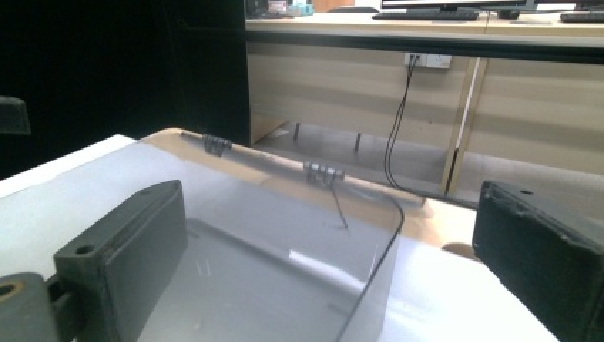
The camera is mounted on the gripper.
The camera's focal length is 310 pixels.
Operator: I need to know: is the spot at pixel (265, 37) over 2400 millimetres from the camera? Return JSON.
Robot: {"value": false}
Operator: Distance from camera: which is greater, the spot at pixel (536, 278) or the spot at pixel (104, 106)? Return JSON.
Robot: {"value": "spot at pixel (104, 106)"}
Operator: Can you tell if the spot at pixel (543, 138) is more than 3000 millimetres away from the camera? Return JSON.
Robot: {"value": false}
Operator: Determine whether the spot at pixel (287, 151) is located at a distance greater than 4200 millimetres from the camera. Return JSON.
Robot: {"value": false}
